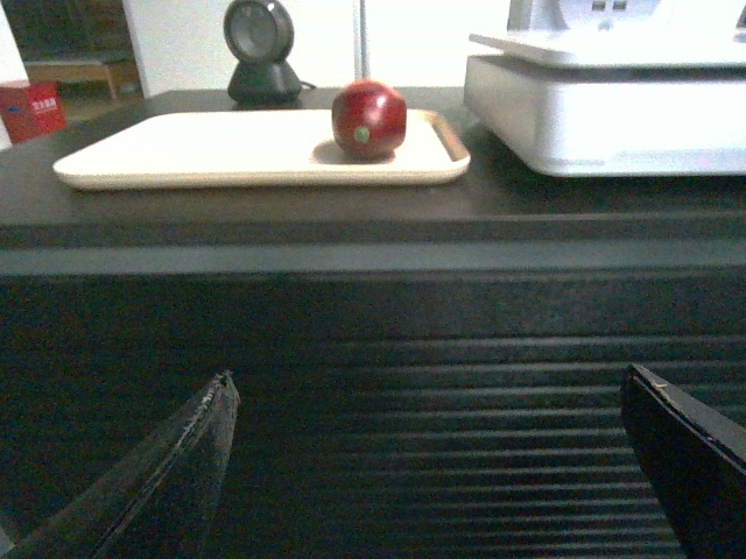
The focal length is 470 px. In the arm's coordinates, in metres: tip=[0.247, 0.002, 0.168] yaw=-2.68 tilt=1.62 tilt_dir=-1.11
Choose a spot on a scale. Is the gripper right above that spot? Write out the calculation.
Scale: pixel (606, 111)
Where the gripper would land: (417, 518)
Error right in the image: about 0.123 m
Error up in the image: about 0.216 m
Image right, in the arm's axes = (cos(yaw), sin(yaw)) = (cos(-2.68), sin(-2.68)) = (-0.895, -0.445)
Image up, in the arm's axes = (-sin(yaw), cos(yaw)) = (0.445, -0.895)
Move = error right * image right + error up * image up = 0.123 * (-0.895, -0.445) + 0.216 * (0.445, -0.895) = (-0.014, -0.248) m
Target = tip + move = (0.247, 0.002) + (-0.014, -0.248) = (0.233, -0.246) m
Length of the move = sqrt((-0.014)^2 + (-0.248)^2) = 0.248 m
Lined up (within 0.02 m)? 0.248 >= 0.02, so no
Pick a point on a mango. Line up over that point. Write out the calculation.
Mango: pixel (370, 120)
Where the gripper would land: (417, 518)
Error right in the image: about -0.018 m
Error up in the image: about 0.292 m
Image right, in the arm's axes = (cos(yaw), sin(yaw)) = (cos(-2.68), sin(-2.68)) = (-0.895, -0.445)
Image up, in the arm's axes = (-sin(yaw), cos(yaw)) = (0.445, -0.895)
Move = error right * image right + error up * image up = -0.018 * (-0.895, -0.445) + 0.292 * (0.445, -0.895) = (0.146, -0.253) m
Target = tip + move = (0.247, 0.002) + (0.146, -0.253) = (0.393, -0.251) m
Length of the move = sqrt(0.146^2 + (-0.253)^2) = 0.292 m
Already lined up (within 0.02 m)? 0.292 >= 0.02, so no
